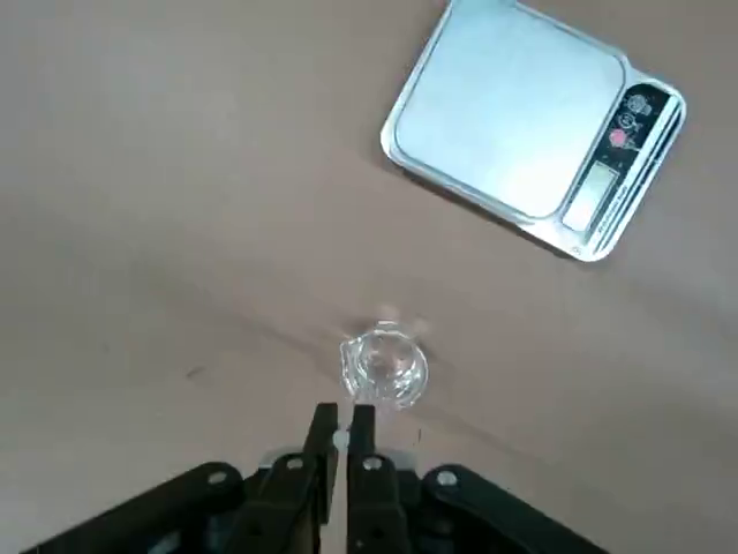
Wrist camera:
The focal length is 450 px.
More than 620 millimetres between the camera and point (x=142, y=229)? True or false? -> False.
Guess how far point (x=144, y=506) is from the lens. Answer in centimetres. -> 9.2 centimetres.
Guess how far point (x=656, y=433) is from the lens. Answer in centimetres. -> 36.9 centimetres.
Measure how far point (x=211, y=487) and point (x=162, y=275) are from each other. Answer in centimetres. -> 33.2 centimetres.
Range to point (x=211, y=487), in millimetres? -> 99 millimetres.
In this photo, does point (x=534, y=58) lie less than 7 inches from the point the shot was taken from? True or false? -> False.
